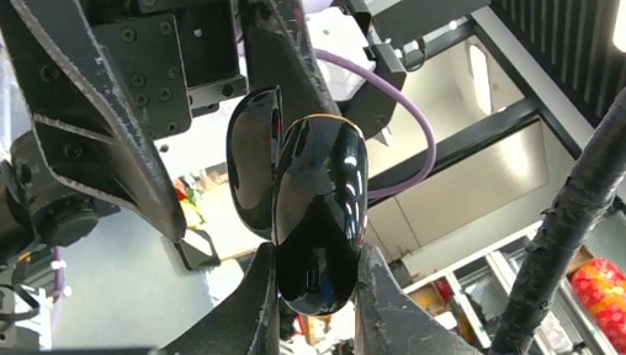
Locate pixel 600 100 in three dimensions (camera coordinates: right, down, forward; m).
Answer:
(2.147, -0.574, 3.926)

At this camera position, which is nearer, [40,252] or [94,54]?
[94,54]

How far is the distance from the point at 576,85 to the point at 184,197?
399.7cm

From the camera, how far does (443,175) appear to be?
14.271 feet

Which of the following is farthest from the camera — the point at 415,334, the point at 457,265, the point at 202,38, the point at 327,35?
the point at 457,265

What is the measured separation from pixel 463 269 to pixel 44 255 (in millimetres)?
3564

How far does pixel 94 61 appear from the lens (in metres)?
0.157

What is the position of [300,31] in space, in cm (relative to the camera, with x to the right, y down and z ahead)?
(-0.5, -5.2, 19.1)

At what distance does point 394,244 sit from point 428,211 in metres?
0.385

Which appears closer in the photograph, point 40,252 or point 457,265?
point 40,252

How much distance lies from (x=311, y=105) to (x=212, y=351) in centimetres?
11.9

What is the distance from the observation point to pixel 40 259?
0.534 metres

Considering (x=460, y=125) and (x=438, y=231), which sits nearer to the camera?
(x=438, y=231)

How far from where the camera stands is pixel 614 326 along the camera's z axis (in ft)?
10.315

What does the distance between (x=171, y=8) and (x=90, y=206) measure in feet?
0.902

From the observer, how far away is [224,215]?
1118 millimetres

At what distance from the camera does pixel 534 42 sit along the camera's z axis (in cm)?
444.1

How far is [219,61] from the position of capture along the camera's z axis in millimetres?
229

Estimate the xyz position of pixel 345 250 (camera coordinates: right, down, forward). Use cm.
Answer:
(0.8, 1.7, 12.4)

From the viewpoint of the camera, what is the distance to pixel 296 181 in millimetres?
124

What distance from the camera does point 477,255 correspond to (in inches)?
148.11

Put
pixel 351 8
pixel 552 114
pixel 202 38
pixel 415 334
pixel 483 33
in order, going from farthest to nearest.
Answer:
pixel 483 33, pixel 552 114, pixel 351 8, pixel 202 38, pixel 415 334

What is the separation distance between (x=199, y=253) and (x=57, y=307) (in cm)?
38.4
